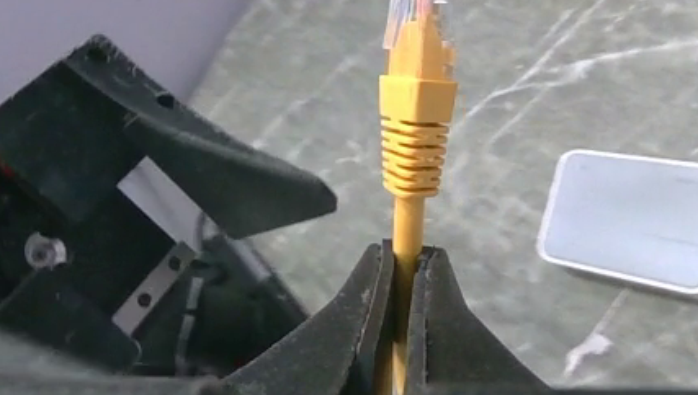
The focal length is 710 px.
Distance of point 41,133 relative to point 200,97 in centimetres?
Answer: 48.5
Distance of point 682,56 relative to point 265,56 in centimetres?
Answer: 40.8
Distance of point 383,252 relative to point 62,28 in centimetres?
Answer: 63.9
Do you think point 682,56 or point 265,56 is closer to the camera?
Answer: point 682,56
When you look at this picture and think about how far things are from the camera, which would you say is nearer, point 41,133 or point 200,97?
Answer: point 41,133
